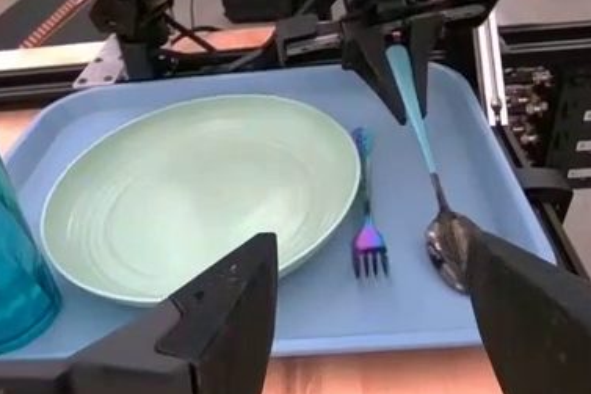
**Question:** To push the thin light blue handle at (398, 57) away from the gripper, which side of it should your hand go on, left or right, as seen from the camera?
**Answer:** left

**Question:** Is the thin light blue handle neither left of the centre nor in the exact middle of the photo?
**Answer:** yes

